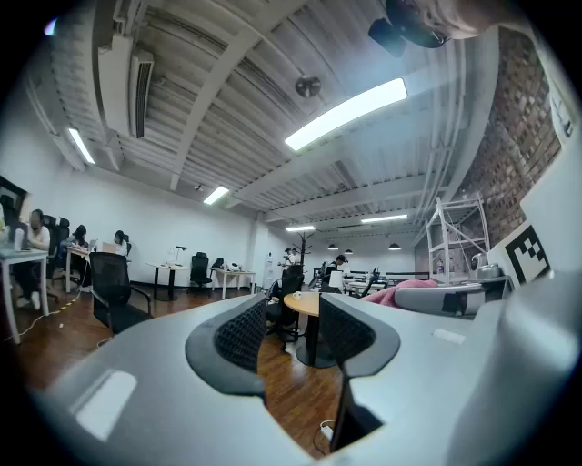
### What's the z-distance of the spot at (232,211) from the camera? (in m)
4.39m.

### what depth is the spot at (221,295) at
(in m)
3.37m.

### From the spot at (232,211), how far is the spot at (419,242)? (in m)
6.71m.

